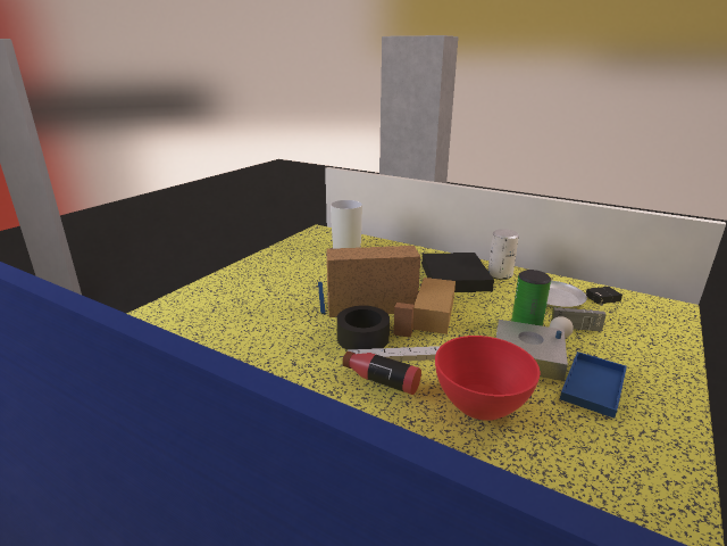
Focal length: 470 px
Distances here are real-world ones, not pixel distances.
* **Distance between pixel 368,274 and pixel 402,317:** 12.6 cm
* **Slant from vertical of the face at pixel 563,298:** 90°
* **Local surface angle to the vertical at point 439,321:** 0°
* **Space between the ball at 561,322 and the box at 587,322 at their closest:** 1.5 cm
